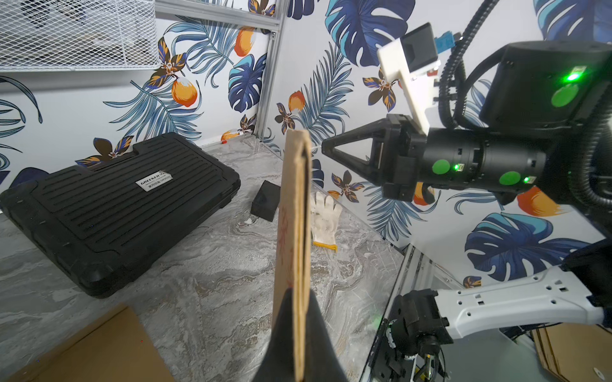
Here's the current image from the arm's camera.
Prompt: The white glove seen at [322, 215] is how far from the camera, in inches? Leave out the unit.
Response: 27.0

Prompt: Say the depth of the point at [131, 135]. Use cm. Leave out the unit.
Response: 59.0

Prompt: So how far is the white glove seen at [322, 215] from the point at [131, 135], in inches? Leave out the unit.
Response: 23.1

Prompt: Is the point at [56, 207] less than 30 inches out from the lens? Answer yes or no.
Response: Yes.

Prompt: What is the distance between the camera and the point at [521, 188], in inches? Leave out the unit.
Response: 8.3

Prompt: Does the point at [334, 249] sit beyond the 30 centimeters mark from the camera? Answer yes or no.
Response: Yes.

